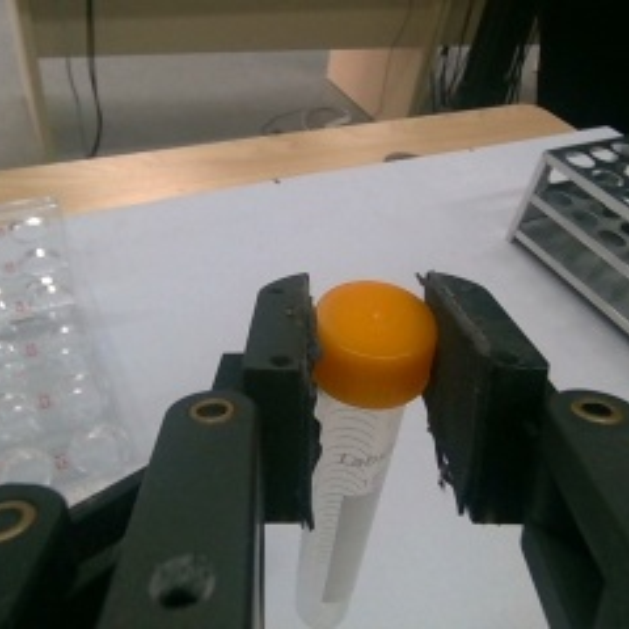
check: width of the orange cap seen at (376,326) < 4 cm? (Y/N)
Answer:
Y.
